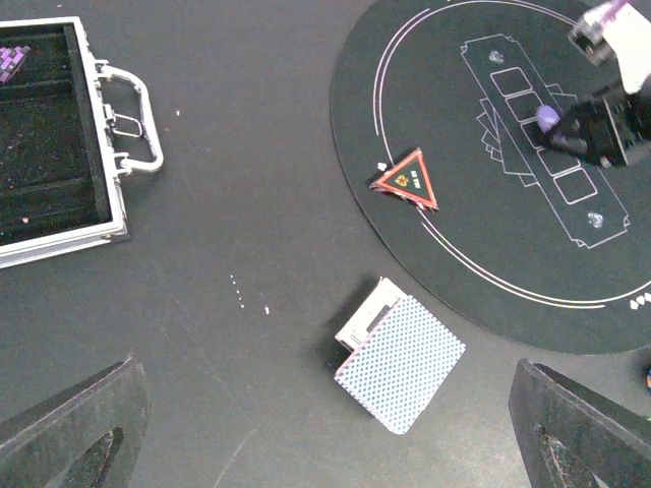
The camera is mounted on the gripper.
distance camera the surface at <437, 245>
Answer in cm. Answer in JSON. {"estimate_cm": 37.9}
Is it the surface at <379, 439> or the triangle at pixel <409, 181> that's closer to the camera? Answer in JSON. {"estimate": "surface at <379, 439>"}
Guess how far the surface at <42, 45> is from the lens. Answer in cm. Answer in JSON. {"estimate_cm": 34.0}
